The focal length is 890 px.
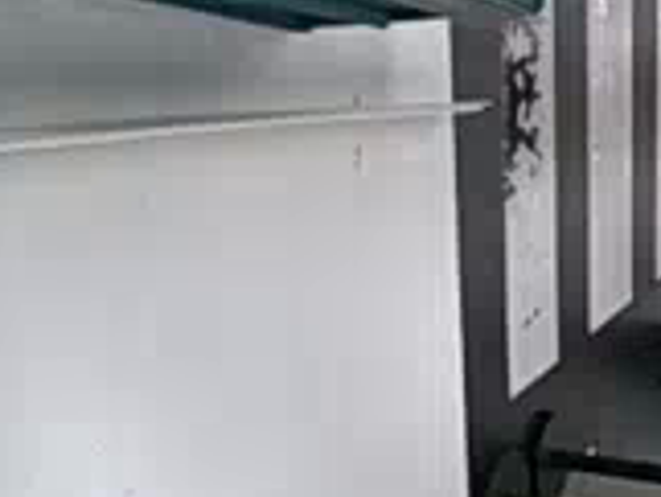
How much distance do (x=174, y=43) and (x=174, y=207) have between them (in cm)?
8.4

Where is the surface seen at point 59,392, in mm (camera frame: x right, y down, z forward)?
(-119, 66, 434)

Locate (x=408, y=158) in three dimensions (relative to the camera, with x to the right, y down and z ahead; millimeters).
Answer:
(60, -67, 667)

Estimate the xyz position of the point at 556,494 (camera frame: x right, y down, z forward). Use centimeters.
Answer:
(77.9, 85.2, 297.8)

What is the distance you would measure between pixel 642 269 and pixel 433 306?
3400 mm

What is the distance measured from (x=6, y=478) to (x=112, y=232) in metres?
0.119

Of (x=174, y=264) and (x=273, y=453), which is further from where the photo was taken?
(x=273, y=453)

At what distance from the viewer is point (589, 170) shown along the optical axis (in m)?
3.178

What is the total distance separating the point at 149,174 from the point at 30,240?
7.4 centimetres

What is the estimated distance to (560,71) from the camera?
9.405 feet

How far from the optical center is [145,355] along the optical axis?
0.474 metres

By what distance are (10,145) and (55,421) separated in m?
0.137

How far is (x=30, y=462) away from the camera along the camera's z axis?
42.2 cm

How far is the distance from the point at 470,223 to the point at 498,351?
0.441 m

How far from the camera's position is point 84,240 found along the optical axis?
0.440 metres

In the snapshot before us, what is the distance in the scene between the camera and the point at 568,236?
3030mm

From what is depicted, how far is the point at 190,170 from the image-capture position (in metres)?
0.491

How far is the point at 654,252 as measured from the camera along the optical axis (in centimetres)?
399.8

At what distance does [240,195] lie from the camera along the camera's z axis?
0.523m
